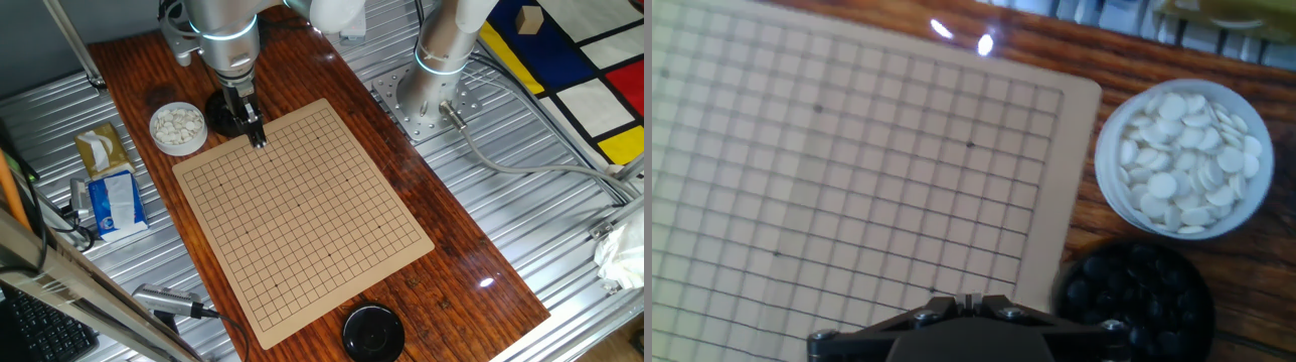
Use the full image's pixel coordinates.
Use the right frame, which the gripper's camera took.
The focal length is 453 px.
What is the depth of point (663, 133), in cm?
40.2
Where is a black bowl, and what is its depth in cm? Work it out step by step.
Position in the image: (1135, 301)
Edge pixels: (1080, 261), (1211, 342)
Apparent span = √((1211 - 1080)² + (342 - 261)²) = 154 px
Physical span ≈ 12.1 cm
Depth = focal length × physical span / apparent span = 453 × 12.1 / 154 = 35.6 cm
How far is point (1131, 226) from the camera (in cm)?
40.6
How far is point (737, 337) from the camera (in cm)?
39.4
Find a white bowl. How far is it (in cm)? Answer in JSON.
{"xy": [1185, 156], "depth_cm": 37.0}
